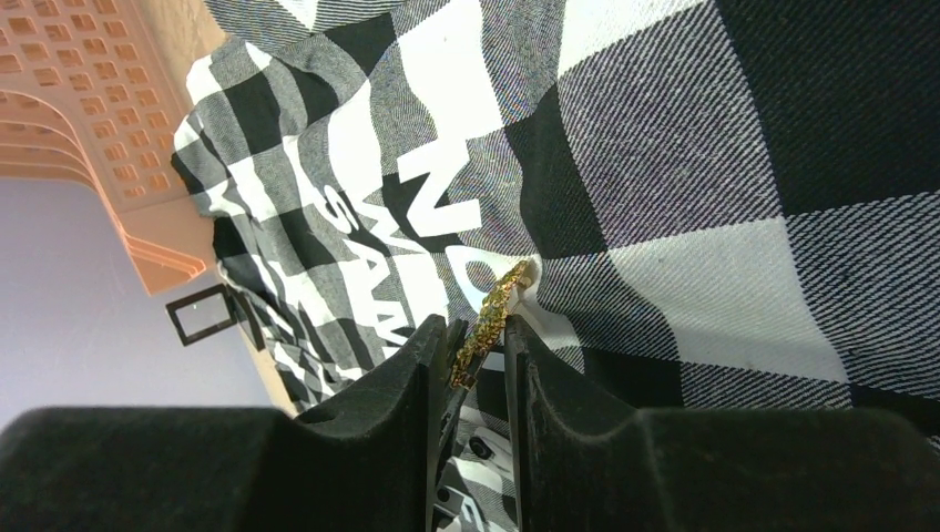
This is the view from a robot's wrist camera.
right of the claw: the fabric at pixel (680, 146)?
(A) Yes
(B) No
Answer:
A
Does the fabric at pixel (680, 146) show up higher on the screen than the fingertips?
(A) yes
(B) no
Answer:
A
